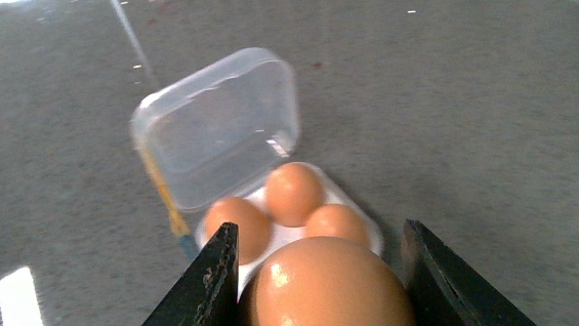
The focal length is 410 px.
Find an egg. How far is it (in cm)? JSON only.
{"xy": [325, 313], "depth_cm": 7.9}
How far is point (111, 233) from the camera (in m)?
0.332
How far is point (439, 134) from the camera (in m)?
0.352
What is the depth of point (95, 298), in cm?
29.4
